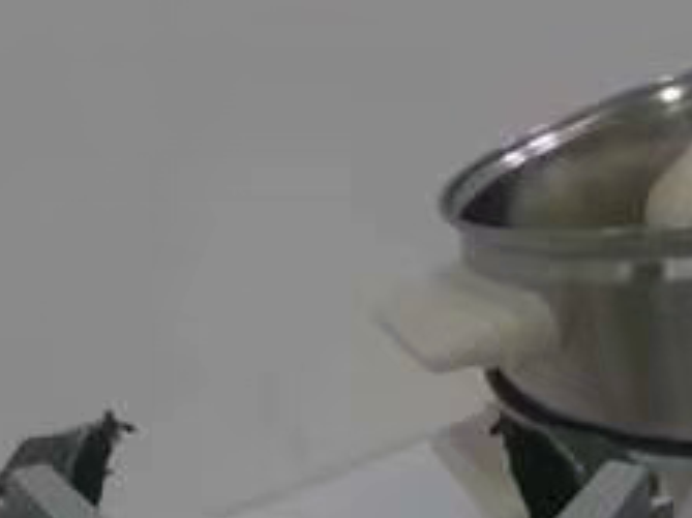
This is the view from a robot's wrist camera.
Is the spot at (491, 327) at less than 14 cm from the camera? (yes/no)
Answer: no
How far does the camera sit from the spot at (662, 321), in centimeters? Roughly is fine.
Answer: 31 cm
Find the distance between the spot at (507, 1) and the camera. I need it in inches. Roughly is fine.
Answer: 27 in
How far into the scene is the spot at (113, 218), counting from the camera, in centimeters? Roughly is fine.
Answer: 66 cm
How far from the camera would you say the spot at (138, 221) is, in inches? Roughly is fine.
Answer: 26 in
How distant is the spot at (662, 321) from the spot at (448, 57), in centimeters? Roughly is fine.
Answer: 41 cm
